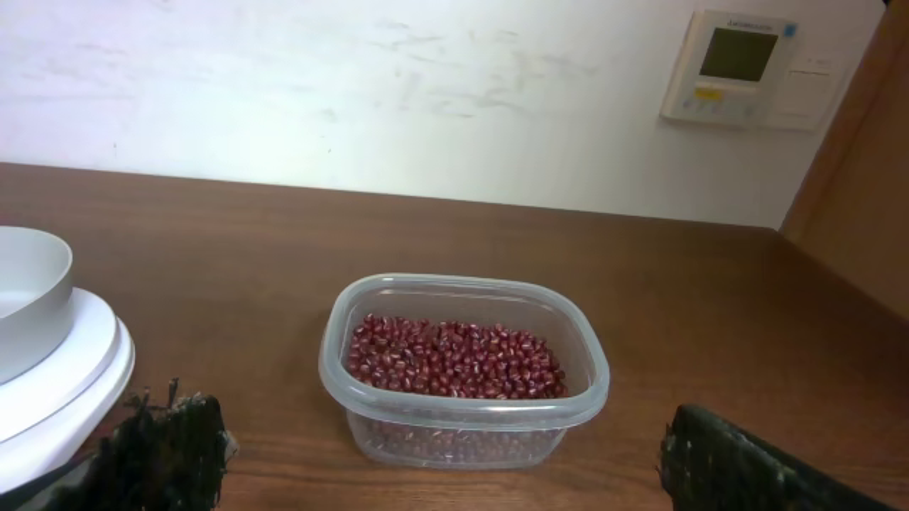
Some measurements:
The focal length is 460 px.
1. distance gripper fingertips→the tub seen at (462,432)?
I'd put it at 16.2 cm.
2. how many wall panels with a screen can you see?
Just one
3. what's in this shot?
A clear plastic container of small dark red beans sits on a brown wooden surface, with white dishes at the left, a control panel on the wall and dark gripper fingers at the bottom edge.
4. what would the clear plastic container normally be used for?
It's normally used for storing food.
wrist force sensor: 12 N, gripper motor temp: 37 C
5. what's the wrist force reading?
12 N
